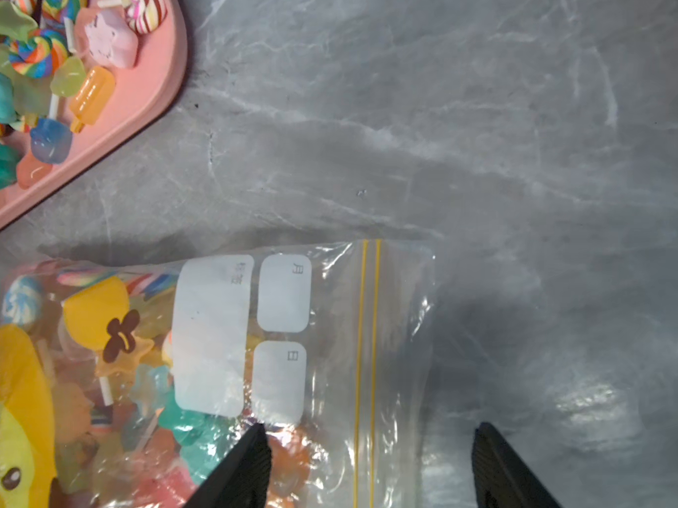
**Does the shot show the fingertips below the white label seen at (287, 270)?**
Yes.

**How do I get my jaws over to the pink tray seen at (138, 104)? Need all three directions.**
119 mm left; 75 mm up; 119 mm forward.

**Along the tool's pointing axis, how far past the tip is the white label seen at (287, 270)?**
52 mm.

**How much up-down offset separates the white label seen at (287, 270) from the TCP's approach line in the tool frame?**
23 mm up.

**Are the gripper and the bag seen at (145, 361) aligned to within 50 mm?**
No.

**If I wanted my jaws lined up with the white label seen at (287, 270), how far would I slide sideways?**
34 mm left.

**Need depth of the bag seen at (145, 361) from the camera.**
133 mm.

